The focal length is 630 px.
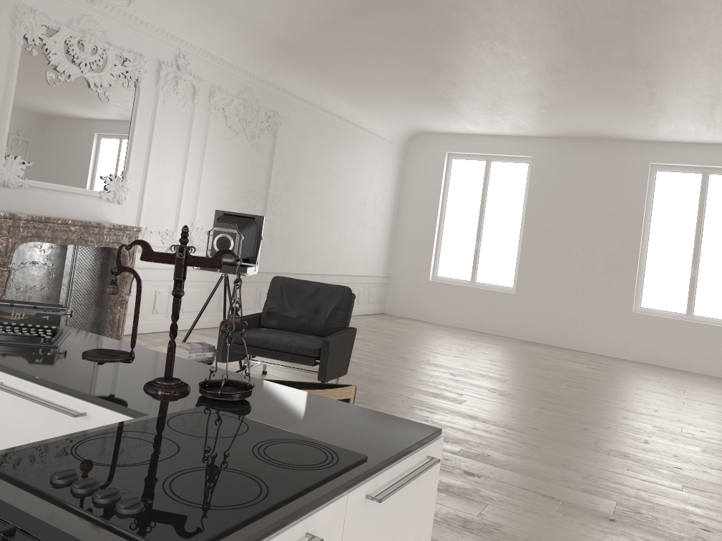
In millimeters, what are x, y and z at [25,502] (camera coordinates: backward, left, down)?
(-1087, 557, 383)

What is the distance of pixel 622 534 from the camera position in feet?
11.7

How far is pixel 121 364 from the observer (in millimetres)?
2116

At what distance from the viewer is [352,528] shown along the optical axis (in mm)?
1400

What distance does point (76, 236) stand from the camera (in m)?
5.90

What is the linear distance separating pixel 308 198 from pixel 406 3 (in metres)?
4.45

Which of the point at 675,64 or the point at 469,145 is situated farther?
the point at 469,145

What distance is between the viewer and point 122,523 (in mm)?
1047

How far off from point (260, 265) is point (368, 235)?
132 inches

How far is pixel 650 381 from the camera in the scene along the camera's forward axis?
8979 mm

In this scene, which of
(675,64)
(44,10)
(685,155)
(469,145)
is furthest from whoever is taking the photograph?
(469,145)

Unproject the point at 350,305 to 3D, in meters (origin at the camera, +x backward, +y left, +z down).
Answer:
(-6.02, 0.09, 0.33)

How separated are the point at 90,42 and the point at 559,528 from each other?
19.2ft

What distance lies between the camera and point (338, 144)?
10659mm

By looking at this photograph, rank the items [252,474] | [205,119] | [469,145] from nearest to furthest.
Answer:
[252,474], [205,119], [469,145]

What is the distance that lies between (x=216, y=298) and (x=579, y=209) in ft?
22.3

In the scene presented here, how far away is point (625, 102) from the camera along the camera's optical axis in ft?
28.4

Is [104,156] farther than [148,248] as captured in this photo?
Yes

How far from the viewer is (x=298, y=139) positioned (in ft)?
31.6

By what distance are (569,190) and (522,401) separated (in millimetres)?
6139

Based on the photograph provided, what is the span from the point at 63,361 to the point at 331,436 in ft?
3.15

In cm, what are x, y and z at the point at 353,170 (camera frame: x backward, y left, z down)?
(-1127, 13, -180)

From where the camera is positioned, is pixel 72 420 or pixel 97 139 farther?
pixel 97 139
